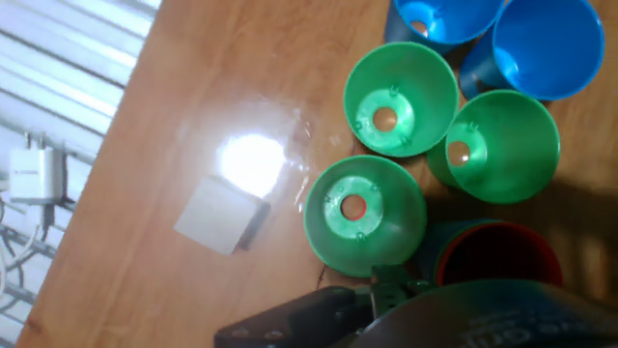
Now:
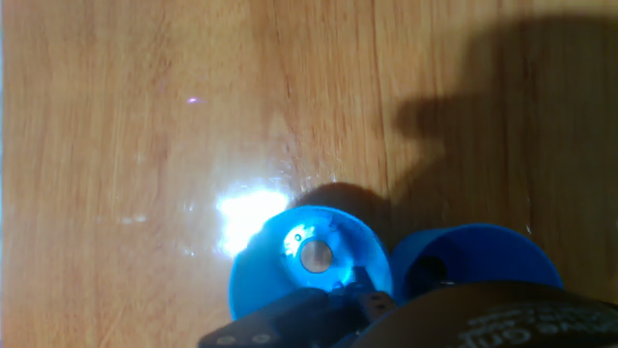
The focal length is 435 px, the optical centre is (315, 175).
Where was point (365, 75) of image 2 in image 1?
out of view
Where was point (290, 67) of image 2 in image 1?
out of view
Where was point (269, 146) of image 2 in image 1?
out of view
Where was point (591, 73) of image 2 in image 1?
out of view
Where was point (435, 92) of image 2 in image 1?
out of view
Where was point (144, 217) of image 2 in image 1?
out of view
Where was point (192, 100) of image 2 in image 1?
out of view
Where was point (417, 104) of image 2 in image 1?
out of view
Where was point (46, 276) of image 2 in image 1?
out of view
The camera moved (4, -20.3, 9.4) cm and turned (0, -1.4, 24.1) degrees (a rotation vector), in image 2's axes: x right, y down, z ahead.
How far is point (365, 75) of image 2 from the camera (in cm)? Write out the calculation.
Match in image 1: out of view, so can't triangulate
Depth ≈ 29.2 cm
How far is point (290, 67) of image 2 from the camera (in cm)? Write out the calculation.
Match in image 1: out of view, so can't triangulate
Depth ≈ 29.2 cm
